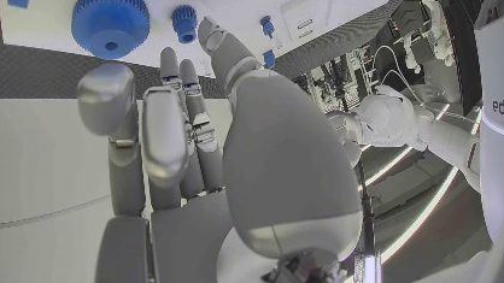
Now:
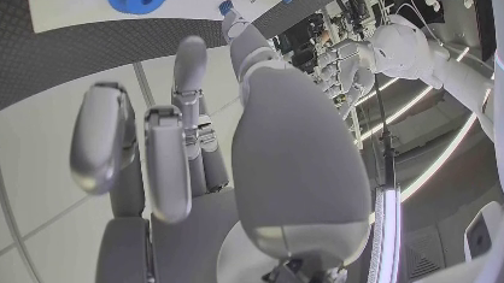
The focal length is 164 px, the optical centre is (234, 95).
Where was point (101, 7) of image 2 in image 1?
[67, 40]
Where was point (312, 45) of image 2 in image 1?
hidden
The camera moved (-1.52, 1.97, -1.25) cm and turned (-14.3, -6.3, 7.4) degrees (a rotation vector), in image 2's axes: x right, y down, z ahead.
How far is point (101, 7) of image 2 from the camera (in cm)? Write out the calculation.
In image 1: (67, 40)
Lens distortion: too large to triangulate
Depth ≈ 10.9 cm
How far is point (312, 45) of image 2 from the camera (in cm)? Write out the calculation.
In image 1: hidden, so can't triangulate
Depth ≈ 171.8 cm
